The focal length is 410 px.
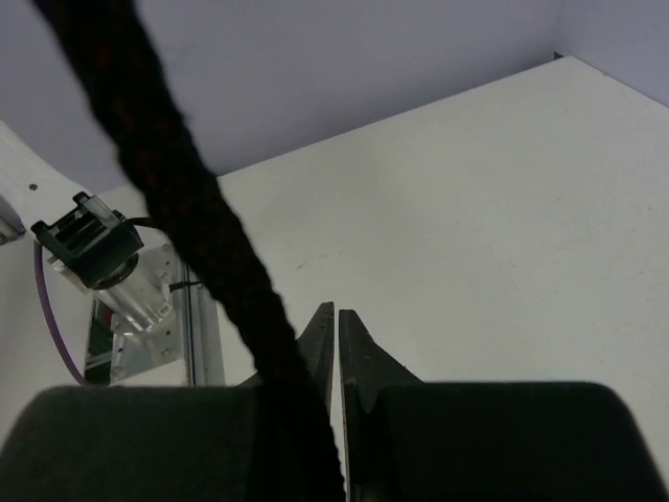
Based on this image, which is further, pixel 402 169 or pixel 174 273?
pixel 402 169

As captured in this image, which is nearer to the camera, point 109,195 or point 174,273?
point 174,273

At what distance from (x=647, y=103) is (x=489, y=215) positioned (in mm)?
328

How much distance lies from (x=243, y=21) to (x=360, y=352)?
0.618 m

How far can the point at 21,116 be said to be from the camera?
0.602 m

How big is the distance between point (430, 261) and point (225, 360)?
263 millimetres

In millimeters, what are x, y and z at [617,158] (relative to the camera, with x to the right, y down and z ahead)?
(371, -128, 543)

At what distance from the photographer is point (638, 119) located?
0.584 meters

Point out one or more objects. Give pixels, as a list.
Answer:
- thin black cable (199, 210)

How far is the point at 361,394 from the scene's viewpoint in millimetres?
74

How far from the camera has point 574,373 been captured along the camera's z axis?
376 millimetres

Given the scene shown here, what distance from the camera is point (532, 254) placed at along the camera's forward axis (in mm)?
471

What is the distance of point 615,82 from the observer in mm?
651

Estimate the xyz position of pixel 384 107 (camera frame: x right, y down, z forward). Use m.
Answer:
(0.080, -0.264, 0.737)

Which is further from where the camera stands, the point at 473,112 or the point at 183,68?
the point at 473,112

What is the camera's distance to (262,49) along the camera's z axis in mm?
617

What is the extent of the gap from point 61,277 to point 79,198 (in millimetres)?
263

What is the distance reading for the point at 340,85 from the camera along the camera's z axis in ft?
2.258
